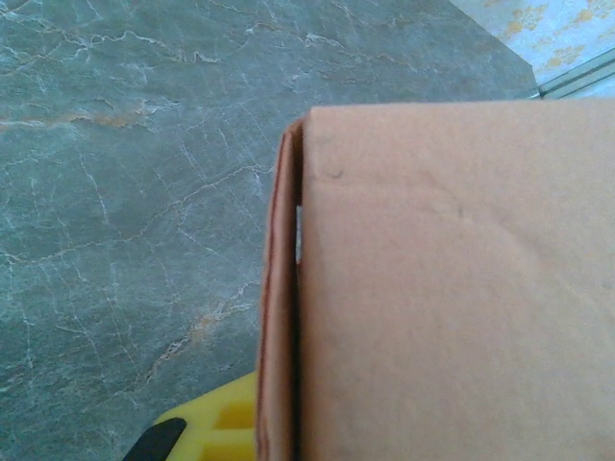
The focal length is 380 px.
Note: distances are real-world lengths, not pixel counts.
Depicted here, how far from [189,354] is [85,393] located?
0.133ft

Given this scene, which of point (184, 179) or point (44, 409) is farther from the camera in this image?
point (184, 179)

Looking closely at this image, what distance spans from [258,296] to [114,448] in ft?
0.28

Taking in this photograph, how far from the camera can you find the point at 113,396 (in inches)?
5.54

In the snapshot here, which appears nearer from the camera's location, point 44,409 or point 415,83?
point 44,409

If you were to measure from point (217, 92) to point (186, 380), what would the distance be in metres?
0.15

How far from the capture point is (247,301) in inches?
7.27

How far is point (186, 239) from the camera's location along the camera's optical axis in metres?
0.17

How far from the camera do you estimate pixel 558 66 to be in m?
0.60

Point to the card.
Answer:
(452, 289)

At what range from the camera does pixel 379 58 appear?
0.31 metres

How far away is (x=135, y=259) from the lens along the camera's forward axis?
0.517 feet

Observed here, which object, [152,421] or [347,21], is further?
[347,21]

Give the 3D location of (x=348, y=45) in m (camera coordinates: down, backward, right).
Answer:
(-0.144, -0.291, 0.035)

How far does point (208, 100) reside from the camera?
7.83 inches

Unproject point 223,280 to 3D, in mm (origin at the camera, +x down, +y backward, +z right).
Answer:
(23, -179, -38)

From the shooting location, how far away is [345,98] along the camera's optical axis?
27.2 cm

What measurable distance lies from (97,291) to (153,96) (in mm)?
95
